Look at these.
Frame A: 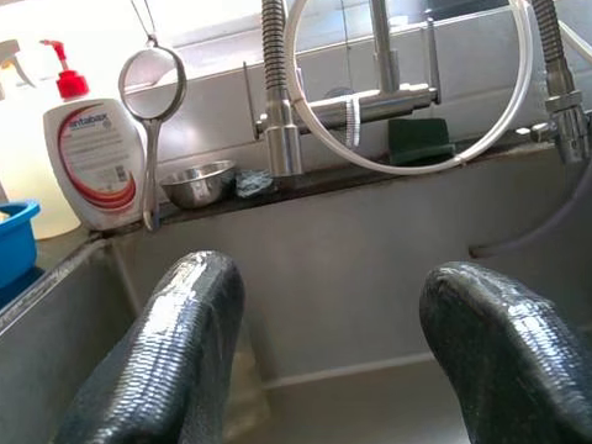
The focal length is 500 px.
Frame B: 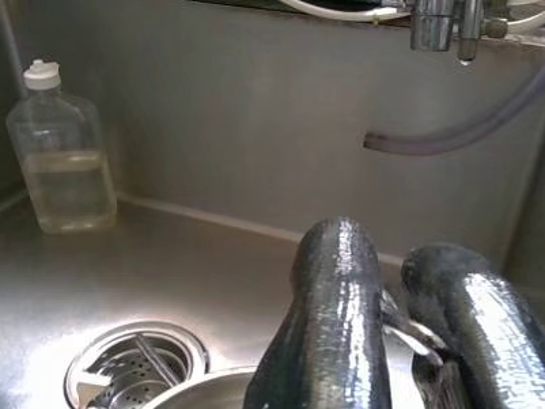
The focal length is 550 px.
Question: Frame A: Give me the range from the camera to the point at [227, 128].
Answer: 55.2 cm

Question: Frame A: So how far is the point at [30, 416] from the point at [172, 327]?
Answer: 35.4 cm

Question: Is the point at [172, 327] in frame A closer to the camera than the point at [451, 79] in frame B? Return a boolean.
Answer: true

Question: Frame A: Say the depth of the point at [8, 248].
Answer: 39.9 cm

